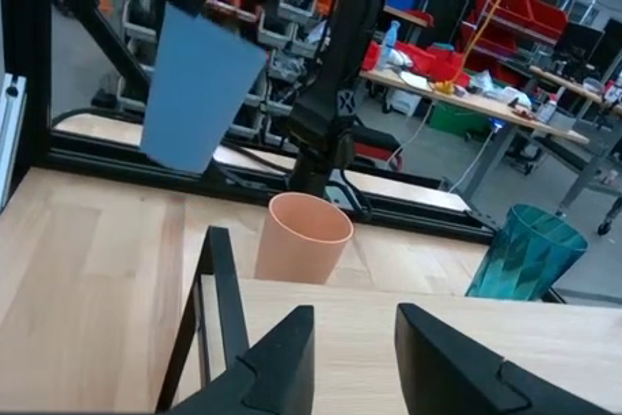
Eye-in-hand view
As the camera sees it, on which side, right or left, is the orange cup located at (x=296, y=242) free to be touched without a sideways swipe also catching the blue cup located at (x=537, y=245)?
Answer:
left
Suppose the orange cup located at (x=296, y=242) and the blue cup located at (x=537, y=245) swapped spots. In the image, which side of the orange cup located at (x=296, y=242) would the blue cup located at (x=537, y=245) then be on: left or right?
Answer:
left
